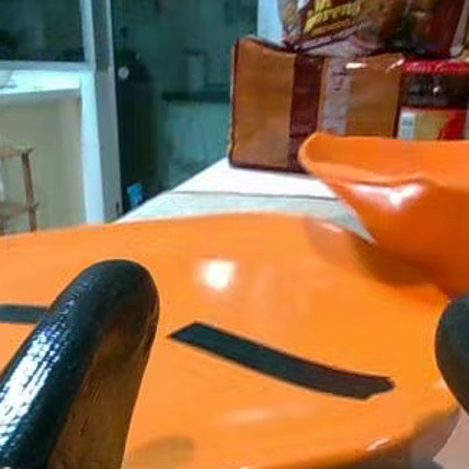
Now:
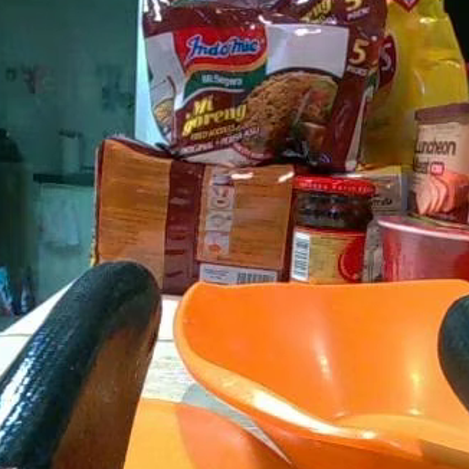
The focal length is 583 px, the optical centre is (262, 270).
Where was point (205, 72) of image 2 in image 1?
out of view
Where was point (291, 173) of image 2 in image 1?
[400, 60]
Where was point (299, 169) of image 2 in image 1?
[408, 56]
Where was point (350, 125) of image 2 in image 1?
[456, 12]
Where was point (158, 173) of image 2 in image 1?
[284, 66]
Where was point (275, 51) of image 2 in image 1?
out of view
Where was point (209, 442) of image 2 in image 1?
[325, 238]
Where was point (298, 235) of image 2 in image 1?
[404, 114]
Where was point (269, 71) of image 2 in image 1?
out of view
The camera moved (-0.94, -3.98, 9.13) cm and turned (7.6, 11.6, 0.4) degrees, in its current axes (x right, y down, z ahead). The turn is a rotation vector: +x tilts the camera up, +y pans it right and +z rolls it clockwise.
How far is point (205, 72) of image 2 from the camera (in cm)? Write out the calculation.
Same point in image 1: out of view, so can't triangulate
Depth: about 45.8 cm
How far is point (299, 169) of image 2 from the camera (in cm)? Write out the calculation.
Same point in image 1: (408, 56)
Lens distortion: small
Corrected for the turn = (408, 56) rotated by (-7.6, -11.6, -0.4) degrees = (283, 144)
Disparity in y = 144 - 169 = -25 px
Pixels from centre = 144 - 270 = -126 px
Depth = (focal length * move down - pixels from centre * move ahead) / disparity = (583 * (-3.98) - (-126) * 9.13) / (-25) = (-2320.34 - (-1150.38)) / (-25) = -1169.96 / (-25) = 46.8 cm
